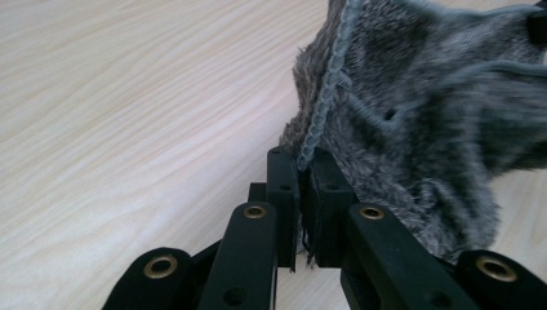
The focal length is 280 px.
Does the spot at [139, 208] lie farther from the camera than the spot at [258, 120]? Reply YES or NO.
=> NO
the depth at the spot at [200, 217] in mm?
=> 170 millimeters
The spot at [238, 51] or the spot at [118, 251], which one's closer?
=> the spot at [118, 251]
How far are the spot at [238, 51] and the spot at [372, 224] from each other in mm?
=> 216 millimeters
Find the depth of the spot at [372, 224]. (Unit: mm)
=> 69 millimeters
